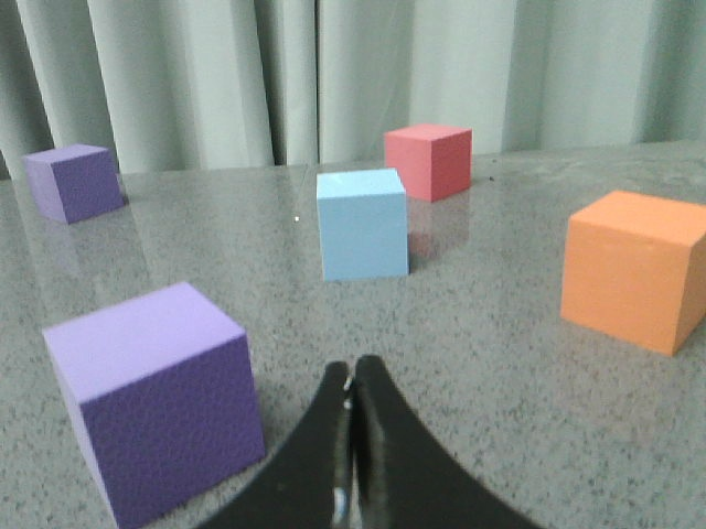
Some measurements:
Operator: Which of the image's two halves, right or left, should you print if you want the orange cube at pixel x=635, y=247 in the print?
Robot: Right.
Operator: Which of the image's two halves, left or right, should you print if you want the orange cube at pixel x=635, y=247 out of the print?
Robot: Left.
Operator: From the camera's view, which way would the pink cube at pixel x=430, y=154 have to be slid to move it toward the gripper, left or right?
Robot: Left.
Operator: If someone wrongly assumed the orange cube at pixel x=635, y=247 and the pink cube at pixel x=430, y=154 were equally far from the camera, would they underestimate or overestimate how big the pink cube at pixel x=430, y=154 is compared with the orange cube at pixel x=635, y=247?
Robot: Underestimate.
